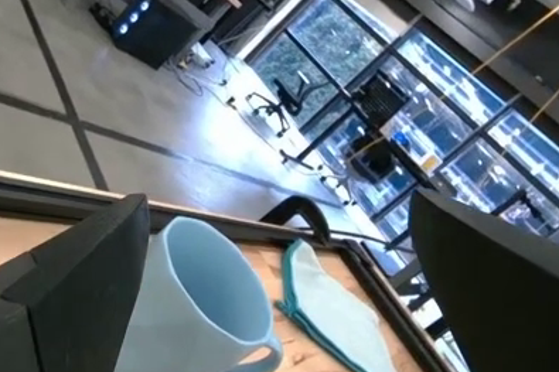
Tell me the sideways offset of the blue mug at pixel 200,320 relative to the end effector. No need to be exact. 3 centimetres left
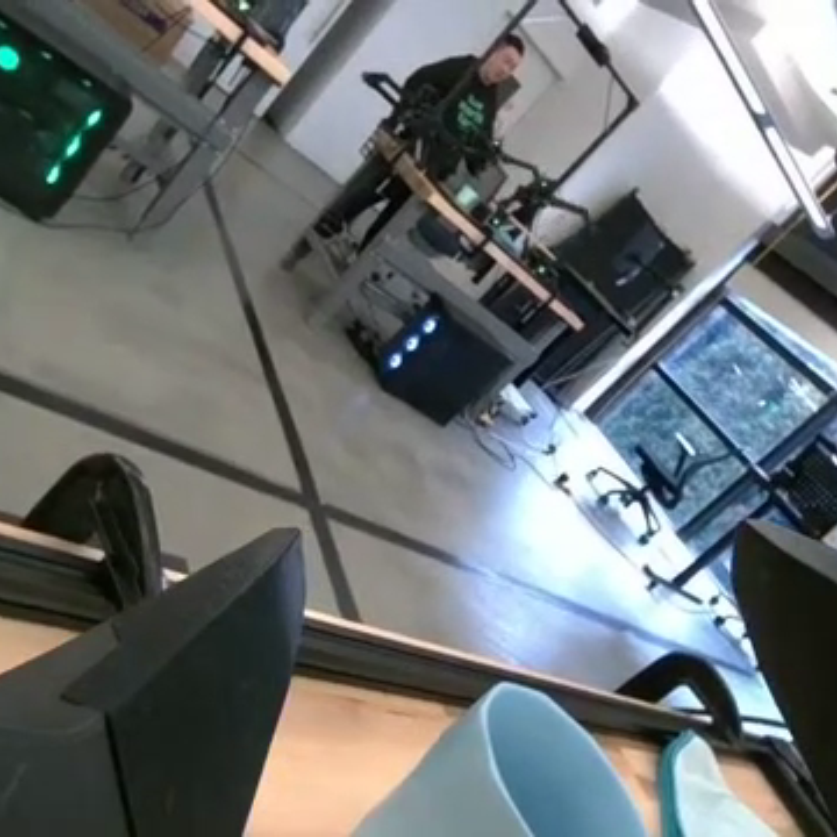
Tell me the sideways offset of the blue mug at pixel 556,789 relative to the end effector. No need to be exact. 3 centimetres right
